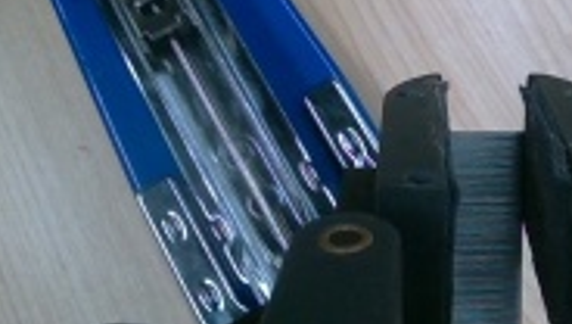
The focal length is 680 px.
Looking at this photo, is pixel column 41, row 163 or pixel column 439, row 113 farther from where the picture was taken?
Pixel column 41, row 163
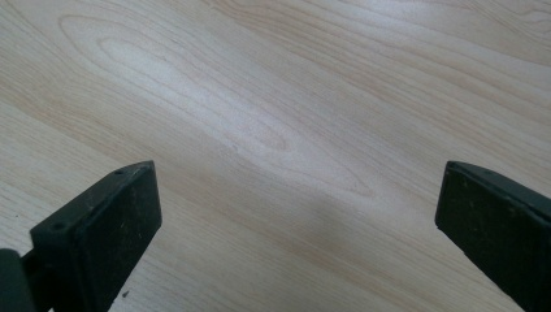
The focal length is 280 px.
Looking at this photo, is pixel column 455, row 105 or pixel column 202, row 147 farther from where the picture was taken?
Pixel column 455, row 105
